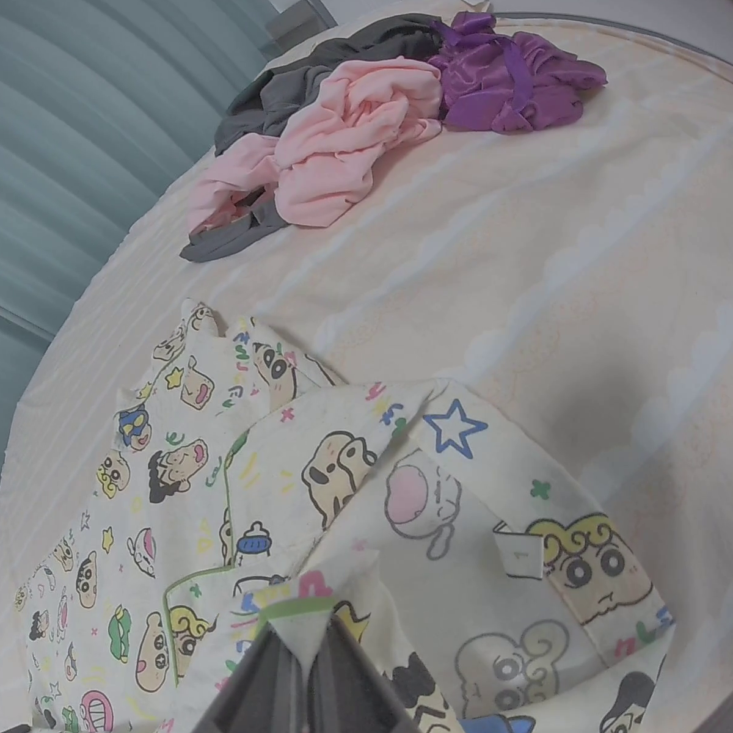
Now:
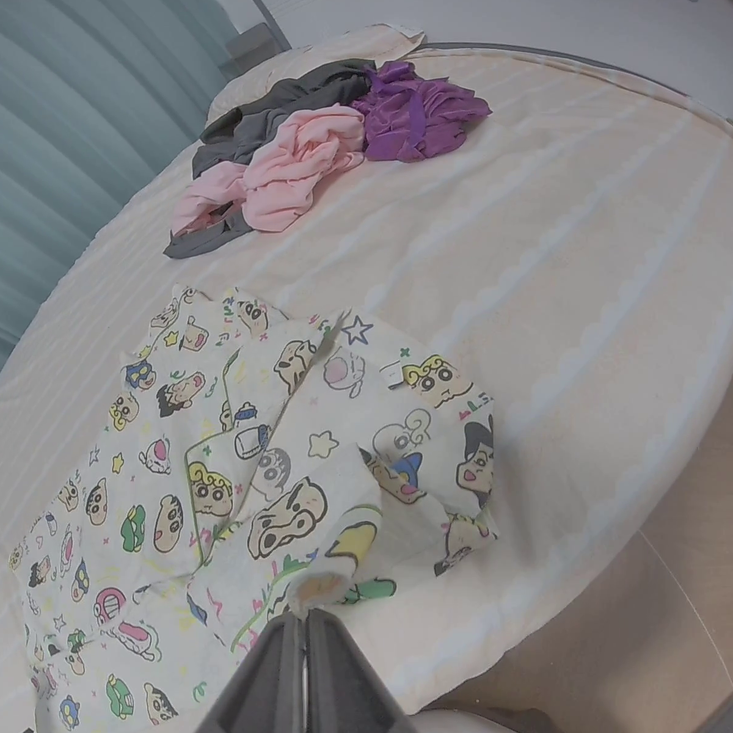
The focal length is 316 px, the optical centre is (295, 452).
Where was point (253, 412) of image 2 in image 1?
[265, 543]
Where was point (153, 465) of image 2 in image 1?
[142, 561]
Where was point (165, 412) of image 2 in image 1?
[155, 496]
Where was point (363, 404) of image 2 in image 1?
[451, 578]
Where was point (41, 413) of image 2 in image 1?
[54, 434]
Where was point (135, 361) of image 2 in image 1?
[132, 404]
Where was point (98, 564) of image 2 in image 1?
[85, 658]
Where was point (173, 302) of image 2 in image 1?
[182, 324]
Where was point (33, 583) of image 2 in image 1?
[33, 634]
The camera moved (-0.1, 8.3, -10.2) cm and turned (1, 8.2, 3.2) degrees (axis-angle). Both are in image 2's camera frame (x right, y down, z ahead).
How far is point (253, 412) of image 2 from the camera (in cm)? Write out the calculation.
Match in image 1: (265, 543)
Lens distortion: small
Corrected for the turn = (265, 543) rotated by (-1, -8.2, -3.2) degrees = (224, 554)
Parallax in y = 554 - 412 = 142 px
Pixels from centre = 554 - 452 = 102 px
Depth = (focal length · move down - pixels from centre · move ahead) / parallax = (316 · 8.3 - 102 · (-10.2)) / 142 = (2622.8 - (-1040.4)) / 142 = 3663.2 / 142 = 25.8 cm
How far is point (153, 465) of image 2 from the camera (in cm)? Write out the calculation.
Match in image 1: (142, 561)
Lens distortion: too large to triangulate
Estimated depth ≈ 30.4 cm
